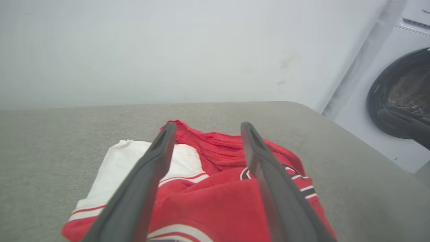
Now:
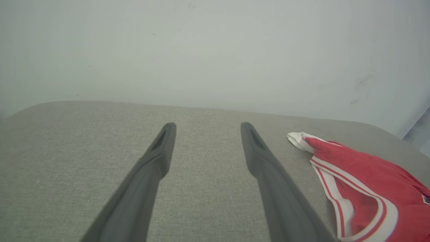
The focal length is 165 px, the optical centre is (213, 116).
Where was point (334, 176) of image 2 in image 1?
hidden
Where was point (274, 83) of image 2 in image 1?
[205, 70]
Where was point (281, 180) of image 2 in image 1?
on the gripper
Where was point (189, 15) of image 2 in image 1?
out of view
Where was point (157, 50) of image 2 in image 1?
[51, 38]
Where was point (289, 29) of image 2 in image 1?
[211, 12]
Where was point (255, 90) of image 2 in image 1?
[186, 79]
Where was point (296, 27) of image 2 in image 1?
[218, 9]
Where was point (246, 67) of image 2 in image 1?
[171, 54]
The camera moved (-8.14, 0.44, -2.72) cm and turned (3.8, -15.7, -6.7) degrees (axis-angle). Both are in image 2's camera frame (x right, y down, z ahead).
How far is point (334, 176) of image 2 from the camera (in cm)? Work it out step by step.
Same point in image 1: hidden, so can't triangulate
Depth ≈ 27.3 cm
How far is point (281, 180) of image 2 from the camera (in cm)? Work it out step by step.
Same point in image 1: it moves with the camera, so can't triangulate
Depth ≈ 6.5 cm
